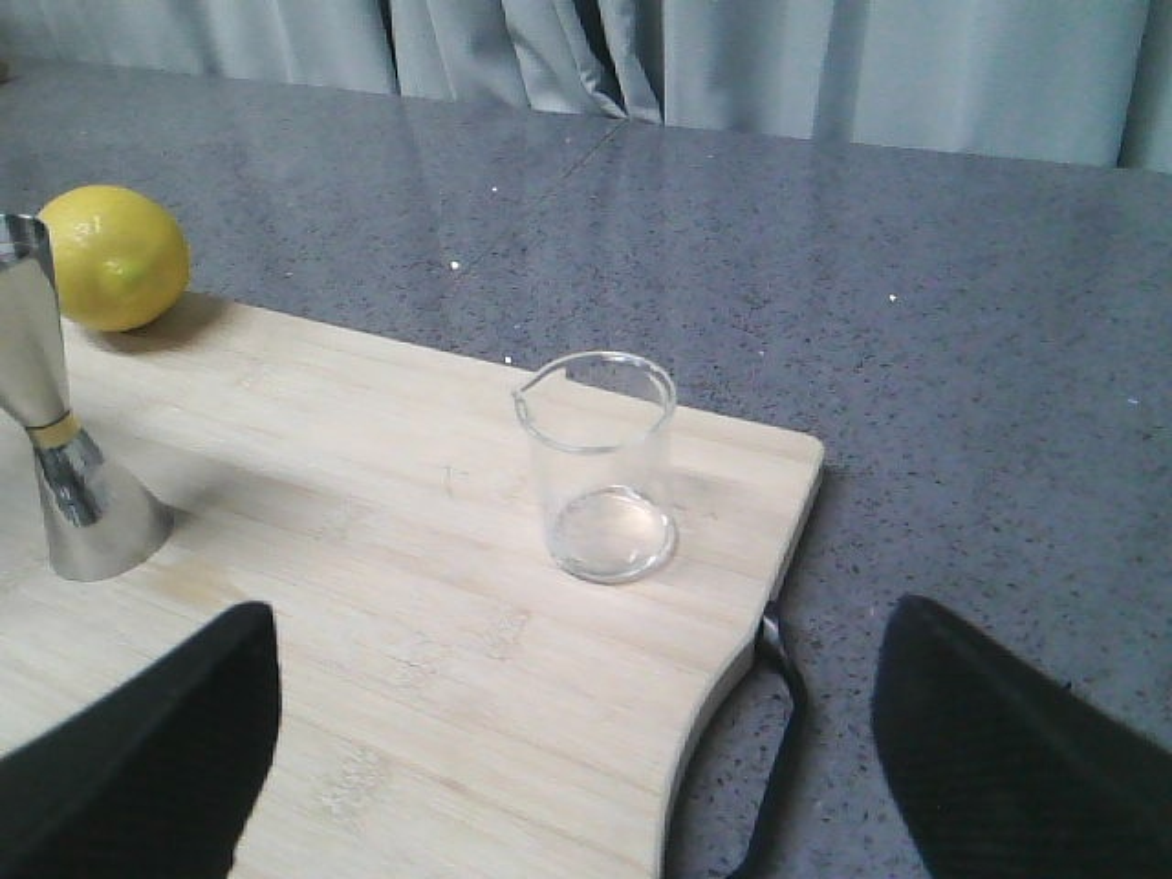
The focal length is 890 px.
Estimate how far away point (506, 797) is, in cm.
23.7
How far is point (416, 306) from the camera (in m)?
0.473
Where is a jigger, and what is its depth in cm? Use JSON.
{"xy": [107, 522], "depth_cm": 30.5}
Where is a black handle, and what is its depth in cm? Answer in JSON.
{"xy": [771, 640], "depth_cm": 27.8}
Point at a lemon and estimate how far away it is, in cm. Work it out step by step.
Position in the image: (119, 246)
Endpoints: (104, 185), (135, 326)
Span in pixels = sqrt((135 - 104)**2 + (326 - 185)**2) = 144 px
Physical span ~ 6.2 cm
Distance from the camera = focal length * physical span / span in pixels = 890 * 6.2 / 144 = 38.3 cm
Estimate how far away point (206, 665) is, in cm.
9.5
